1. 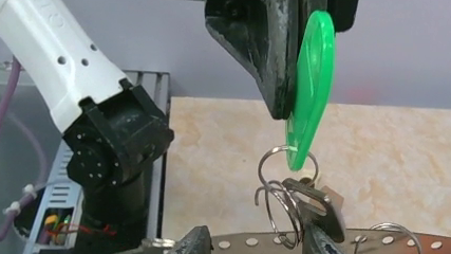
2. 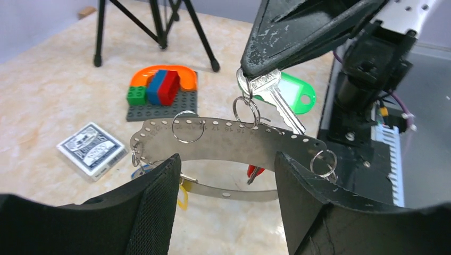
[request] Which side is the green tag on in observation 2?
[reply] Right
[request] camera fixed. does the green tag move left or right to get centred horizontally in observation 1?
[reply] Left
